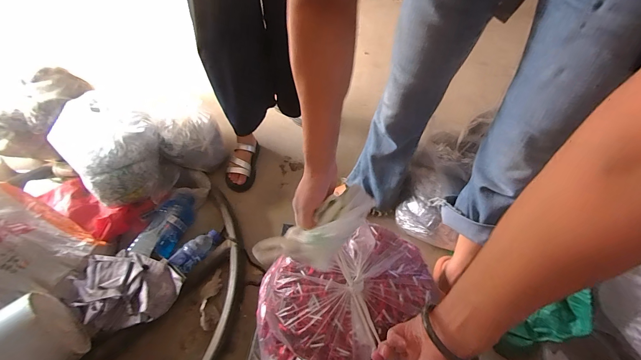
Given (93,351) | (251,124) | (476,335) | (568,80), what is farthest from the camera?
(251,124)

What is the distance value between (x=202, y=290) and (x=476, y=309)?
2.380ft

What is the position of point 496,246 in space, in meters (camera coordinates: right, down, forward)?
(0.166, 0.063, 0.268)

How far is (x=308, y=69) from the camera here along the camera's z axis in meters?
0.366

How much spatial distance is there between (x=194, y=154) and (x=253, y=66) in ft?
1.196

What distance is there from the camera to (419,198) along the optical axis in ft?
2.688

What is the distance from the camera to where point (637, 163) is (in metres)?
0.182

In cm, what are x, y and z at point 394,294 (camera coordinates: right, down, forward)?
(12.7, 19.6, 48.6)

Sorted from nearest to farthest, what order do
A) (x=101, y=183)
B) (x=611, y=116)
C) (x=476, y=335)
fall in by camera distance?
1. (x=611, y=116)
2. (x=476, y=335)
3. (x=101, y=183)

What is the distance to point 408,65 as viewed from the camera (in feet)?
1.724

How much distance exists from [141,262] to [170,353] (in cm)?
24.7

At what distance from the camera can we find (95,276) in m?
0.750

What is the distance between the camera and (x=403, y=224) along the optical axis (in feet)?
2.895

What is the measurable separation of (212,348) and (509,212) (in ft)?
2.362

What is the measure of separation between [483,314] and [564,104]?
13.53 inches

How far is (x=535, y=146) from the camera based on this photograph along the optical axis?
0.471 m

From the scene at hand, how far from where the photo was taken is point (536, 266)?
9.21 inches

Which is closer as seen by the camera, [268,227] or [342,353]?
[342,353]

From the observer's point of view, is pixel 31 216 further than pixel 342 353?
Yes

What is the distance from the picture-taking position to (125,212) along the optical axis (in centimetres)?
87.8

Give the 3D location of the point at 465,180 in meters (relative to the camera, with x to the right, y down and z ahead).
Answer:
(0.382, 0.001, 0.748)

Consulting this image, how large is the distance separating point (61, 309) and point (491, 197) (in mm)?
969

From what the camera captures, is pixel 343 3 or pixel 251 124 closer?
pixel 343 3
